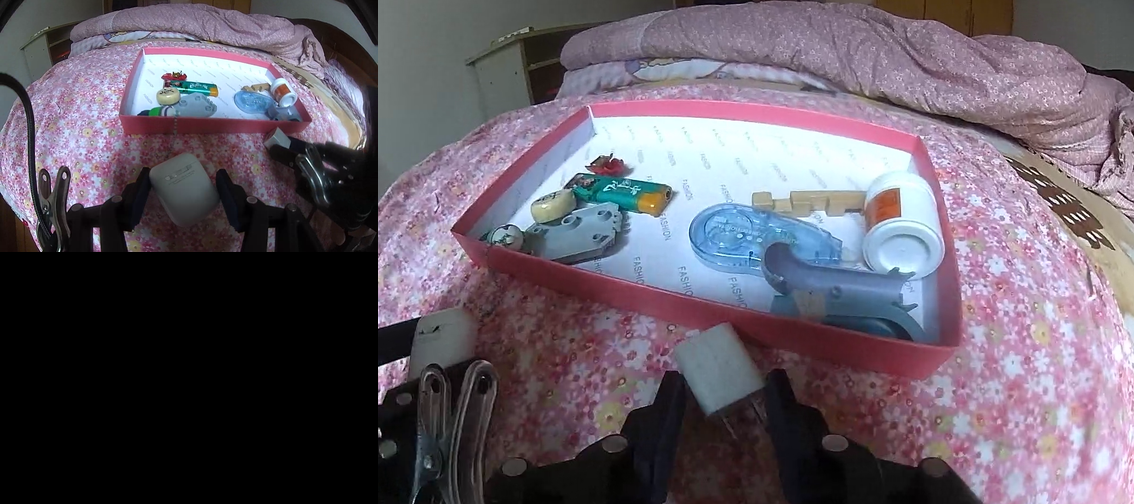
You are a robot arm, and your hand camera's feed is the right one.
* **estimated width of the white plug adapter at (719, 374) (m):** 0.024
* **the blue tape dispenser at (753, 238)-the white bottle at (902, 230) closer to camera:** white bottle
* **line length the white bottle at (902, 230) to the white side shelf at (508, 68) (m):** 1.585
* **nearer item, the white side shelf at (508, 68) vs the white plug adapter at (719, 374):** white plug adapter
